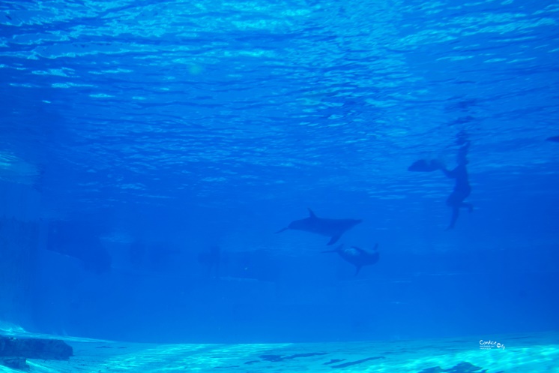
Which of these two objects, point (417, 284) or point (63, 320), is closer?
point (63, 320)

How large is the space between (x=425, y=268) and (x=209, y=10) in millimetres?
57365

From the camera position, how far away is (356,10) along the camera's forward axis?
1120cm

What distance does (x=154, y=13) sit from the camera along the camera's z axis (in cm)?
1133

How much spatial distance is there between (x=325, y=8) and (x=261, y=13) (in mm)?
1815

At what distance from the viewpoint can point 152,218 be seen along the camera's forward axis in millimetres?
35963

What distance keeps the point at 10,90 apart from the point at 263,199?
18.2 m

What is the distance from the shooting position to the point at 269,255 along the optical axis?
53.2 m

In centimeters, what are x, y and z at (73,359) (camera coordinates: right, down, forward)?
(-578, 482, 1126)

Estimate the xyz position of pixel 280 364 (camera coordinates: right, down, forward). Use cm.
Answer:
(3, 474, 1080)

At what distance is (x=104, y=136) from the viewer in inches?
768

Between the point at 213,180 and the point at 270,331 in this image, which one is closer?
the point at 213,180

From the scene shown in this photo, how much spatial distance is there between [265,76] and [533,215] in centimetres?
3068

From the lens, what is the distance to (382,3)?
36.0 ft

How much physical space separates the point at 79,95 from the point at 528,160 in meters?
22.6

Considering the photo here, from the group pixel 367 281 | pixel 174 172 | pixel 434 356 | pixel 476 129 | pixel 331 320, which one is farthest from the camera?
pixel 367 281

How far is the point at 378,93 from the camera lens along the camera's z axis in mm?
15545

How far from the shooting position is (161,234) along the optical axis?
42551 mm

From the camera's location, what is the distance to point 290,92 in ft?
50.7

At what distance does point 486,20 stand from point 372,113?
619cm

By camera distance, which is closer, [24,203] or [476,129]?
[476,129]

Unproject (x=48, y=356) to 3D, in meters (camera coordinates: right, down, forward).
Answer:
(-5.88, 4.32, 10.23)

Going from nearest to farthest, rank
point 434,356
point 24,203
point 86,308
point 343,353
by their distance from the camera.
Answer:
point 434,356
point 343,353
point 24,203
point 86,308
